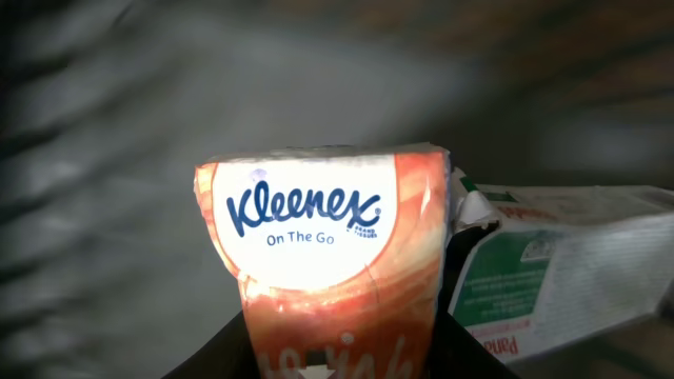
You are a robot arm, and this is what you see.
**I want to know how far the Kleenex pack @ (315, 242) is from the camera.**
Approximately 6.8cm.

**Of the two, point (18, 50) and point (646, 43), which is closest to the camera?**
Point (18, 50) is in front.

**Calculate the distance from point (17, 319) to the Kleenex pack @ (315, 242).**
Roughly 21.1cm.

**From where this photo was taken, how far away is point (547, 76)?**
I'd estimate 18.8cm.

